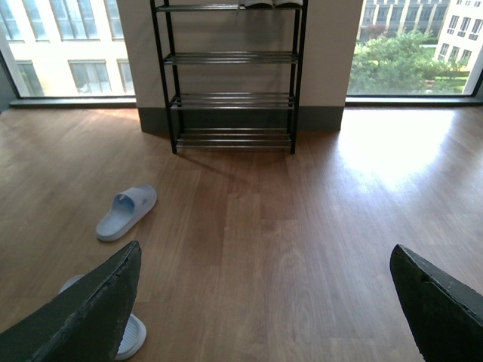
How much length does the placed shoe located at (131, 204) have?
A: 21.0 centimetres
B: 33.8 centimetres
A
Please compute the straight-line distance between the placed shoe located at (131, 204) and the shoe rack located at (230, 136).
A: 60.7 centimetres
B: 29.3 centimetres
A
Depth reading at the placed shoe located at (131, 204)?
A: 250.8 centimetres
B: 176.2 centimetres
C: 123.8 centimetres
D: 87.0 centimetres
D
